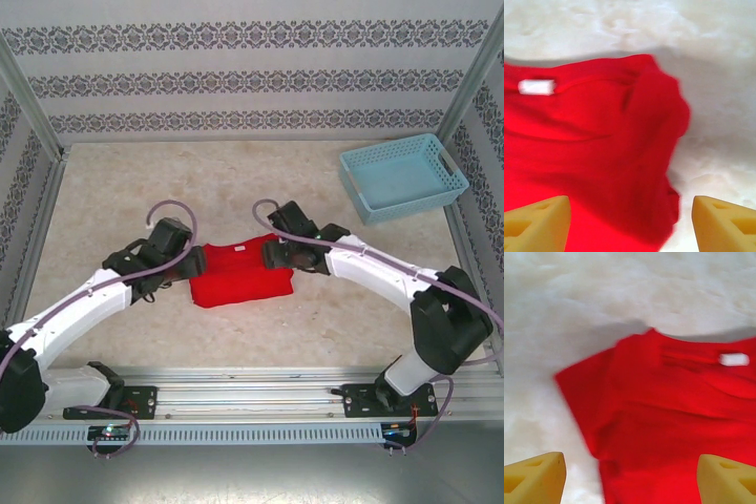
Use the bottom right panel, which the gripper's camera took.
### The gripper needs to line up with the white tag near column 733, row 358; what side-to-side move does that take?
10cm to the right.

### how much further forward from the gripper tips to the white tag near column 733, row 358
14cm.

